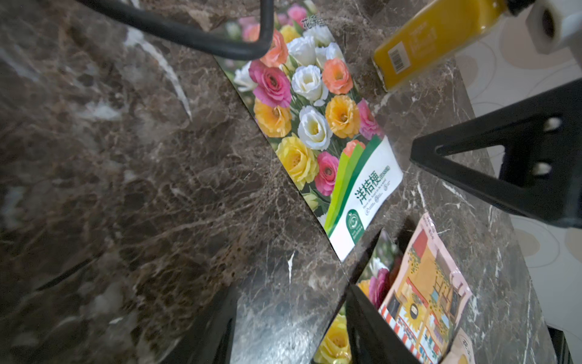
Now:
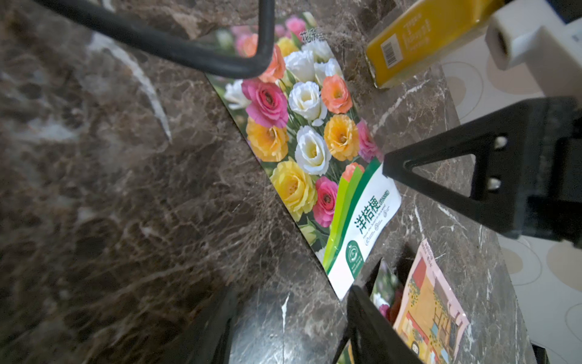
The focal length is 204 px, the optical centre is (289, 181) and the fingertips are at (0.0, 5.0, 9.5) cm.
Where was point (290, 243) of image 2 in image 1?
[295, 209]
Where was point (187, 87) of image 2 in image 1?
[202, 74]
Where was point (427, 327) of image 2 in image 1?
[427, 292]
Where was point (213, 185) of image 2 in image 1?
[227, 156]
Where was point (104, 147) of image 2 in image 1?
[140, 123]
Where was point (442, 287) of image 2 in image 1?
[444, 259]
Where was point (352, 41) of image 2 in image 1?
[353, 25]
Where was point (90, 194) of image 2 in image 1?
[132, 161]
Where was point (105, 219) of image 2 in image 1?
[144, 180]
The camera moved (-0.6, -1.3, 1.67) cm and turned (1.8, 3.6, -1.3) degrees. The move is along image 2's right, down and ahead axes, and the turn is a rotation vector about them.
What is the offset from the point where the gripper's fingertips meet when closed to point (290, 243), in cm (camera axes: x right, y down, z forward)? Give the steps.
Same point in image 1: (295, 209)
Lens distortion: small
Corrected for the turn = (295, 209) rotated by (-1.8, -3.6, 1.3) degrees = (281, 216)
Disparity in y = 216 - 243 = -27 px
Pixels from centre = 216 - 181 = 35 px
Depth = (focal length * move down - pixels from centre * move ahead) / disparity = (204 * (-1.3) - 35 * 1.67) / (-27) = (-265.2 - 58.45) / (-27) = -323.65 / (-27) = 12.0 cm
Right of the camera: about 0.1 cm
Down from the camera: about 3.4 cm
From the fingertips = (right, down, depth) - fingertips = (0.1, 3.4, 12.0) - (0.0, 5.0, 9.5) = (0.1, -1.6, 2.5) cm
Between the fingers? no
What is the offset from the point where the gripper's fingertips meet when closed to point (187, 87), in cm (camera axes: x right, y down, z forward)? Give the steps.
Same point in image 1: (202, 74)
Lens distortion: small, but non-square pixels can throw off triangulation
Depth by eye: about 10.5 cm
Right of the camera: about -5.2 cm
Down from the camera: about -4.5 cm
From the fingertips = (right, down, depth) - fingertips = (-5.2, -4.5, 10.5) - (0.0, 5.0, 9.5) = (-5.2, -9.5, 1.0) cm
Between the fingers? no
